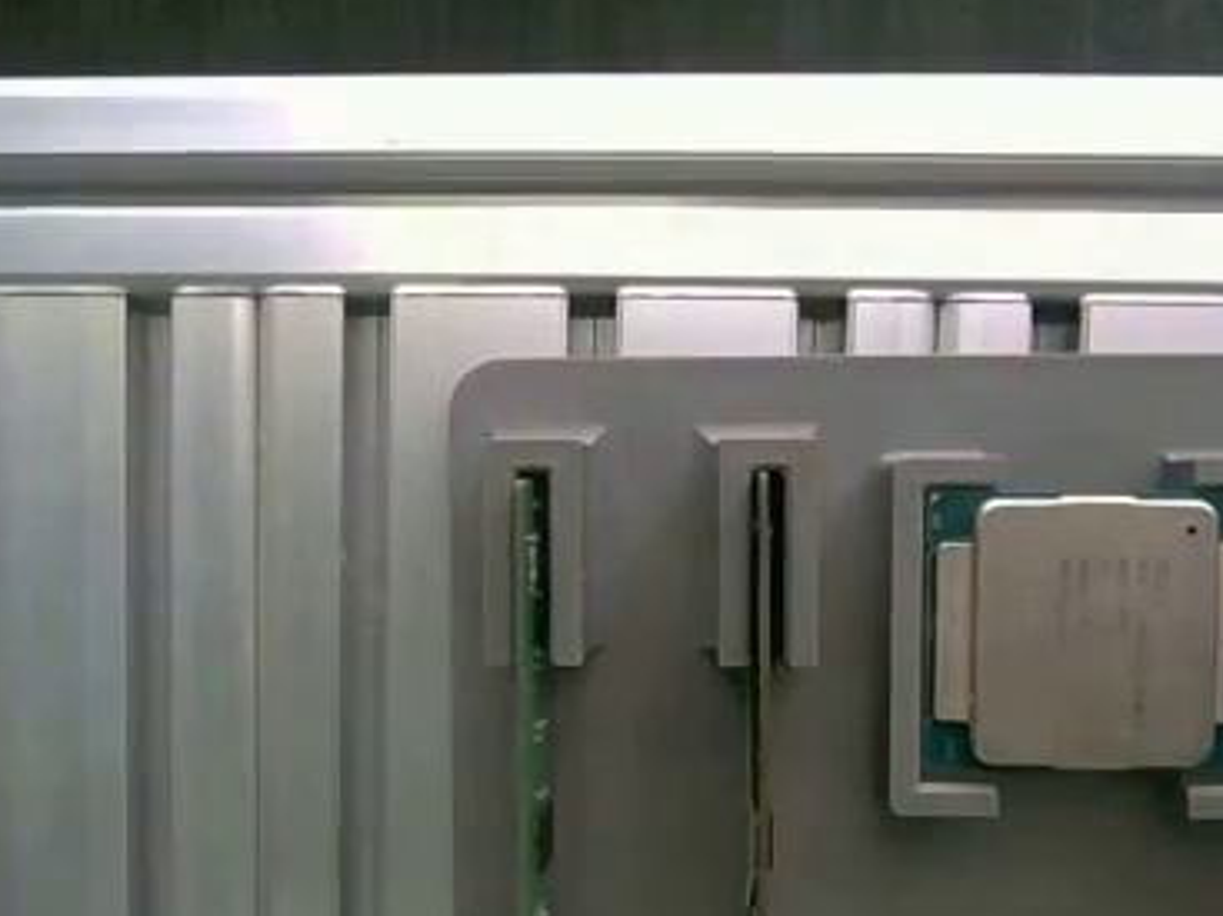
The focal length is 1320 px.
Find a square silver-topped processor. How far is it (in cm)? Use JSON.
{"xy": [1098, 591], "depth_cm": 20.6}
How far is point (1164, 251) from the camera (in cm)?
22.4
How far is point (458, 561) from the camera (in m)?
0.23
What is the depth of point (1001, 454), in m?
0.22
